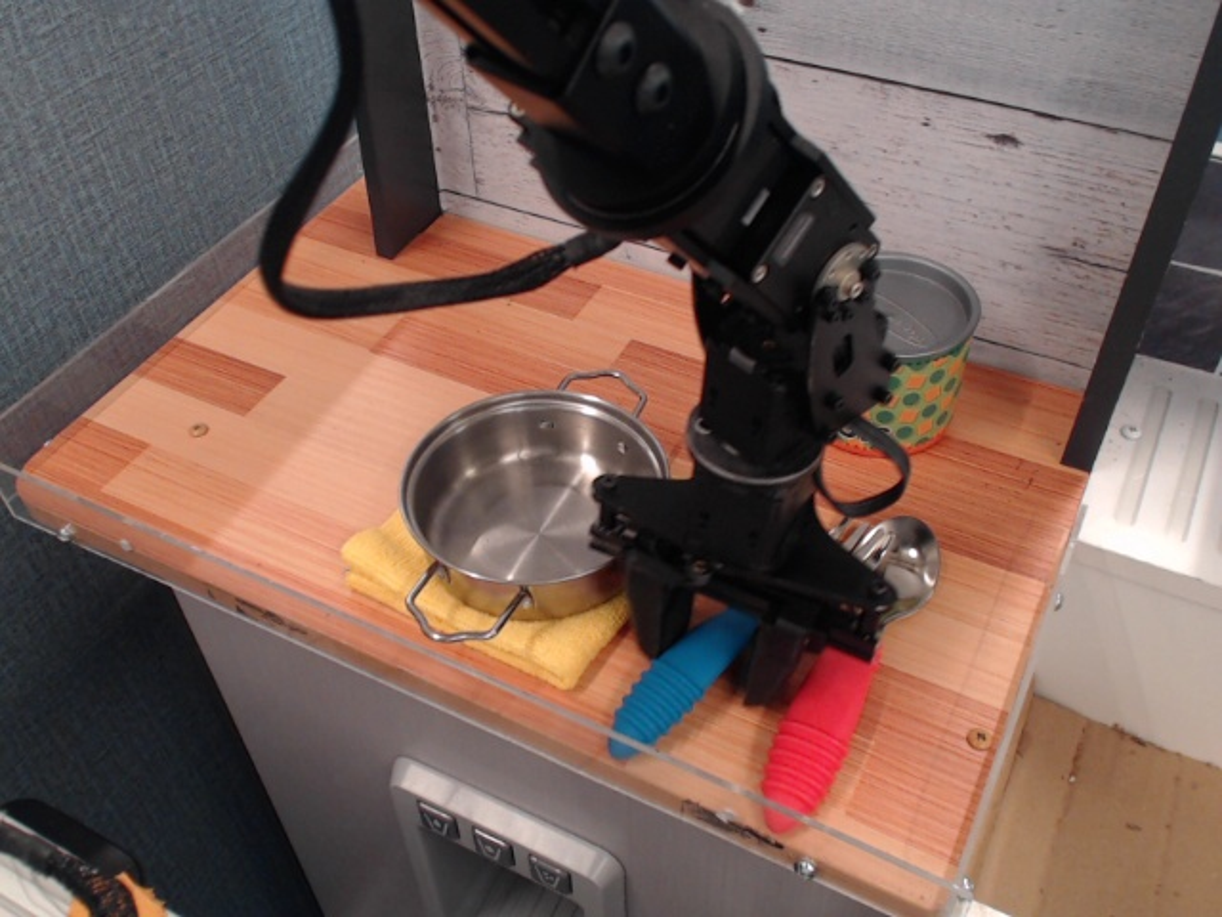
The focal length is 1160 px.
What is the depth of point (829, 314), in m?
0.282
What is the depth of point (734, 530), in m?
0.350
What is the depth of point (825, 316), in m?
0.281
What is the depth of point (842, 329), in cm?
29.1
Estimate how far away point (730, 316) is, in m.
0.330
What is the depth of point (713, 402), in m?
0.327
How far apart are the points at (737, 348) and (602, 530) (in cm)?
10.5
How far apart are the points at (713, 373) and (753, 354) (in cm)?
1.6
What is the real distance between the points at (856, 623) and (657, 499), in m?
0.074
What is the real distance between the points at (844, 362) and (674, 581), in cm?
10.6
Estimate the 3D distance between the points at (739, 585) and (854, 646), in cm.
4.1
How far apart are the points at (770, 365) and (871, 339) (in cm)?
2.7
